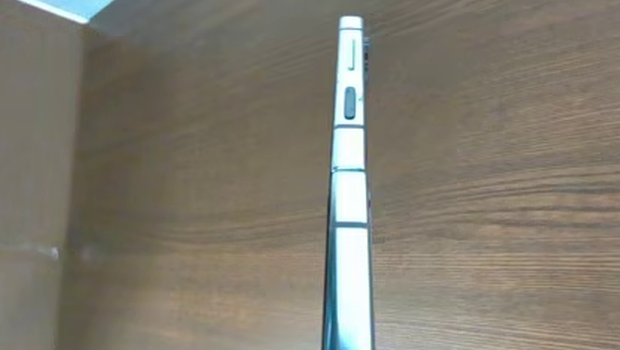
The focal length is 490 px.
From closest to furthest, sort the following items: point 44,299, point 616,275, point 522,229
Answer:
1. point 616,275
2. point 522,229
3. point 44,299

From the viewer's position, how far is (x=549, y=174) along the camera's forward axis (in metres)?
0.301

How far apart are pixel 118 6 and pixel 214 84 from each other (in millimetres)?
351

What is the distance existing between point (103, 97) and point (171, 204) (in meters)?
0.299

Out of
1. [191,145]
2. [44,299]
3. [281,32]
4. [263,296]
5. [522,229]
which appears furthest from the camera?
[44,299]

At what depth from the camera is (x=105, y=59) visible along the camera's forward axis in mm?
850

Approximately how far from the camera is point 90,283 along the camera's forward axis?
758 mm

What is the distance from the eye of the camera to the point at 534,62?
322mm

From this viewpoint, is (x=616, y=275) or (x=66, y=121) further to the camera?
(x=66, y=121)

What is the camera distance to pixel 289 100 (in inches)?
19.64

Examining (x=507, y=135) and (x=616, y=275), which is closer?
(x=616, y=275)

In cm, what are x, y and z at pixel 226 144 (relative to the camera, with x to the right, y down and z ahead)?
(-9.3, -3.4, 56.4)

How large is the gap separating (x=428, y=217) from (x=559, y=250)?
10.0 cm

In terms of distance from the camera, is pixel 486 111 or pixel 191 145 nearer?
pixel 486 111

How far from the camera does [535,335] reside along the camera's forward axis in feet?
0.944

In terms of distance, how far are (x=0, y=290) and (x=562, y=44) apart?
2.798 feet

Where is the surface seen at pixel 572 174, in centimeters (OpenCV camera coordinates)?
(16.5, -0.1, 29.0)

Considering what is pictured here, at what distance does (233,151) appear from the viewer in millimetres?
552

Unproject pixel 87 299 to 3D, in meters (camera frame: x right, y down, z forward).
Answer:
(-0.336, 0.190, 0.758)

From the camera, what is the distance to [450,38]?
1.228ft

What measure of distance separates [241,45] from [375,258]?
0.313 m

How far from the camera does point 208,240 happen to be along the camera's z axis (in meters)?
0.557

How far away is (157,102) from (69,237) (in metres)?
0.314
